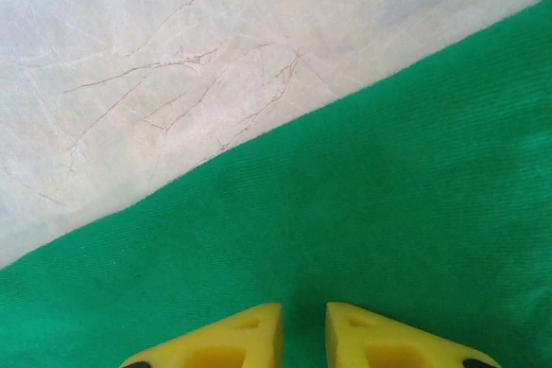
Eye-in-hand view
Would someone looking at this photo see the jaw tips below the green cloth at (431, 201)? Yes.
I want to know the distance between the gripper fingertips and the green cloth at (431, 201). 1.7 in, roughly.
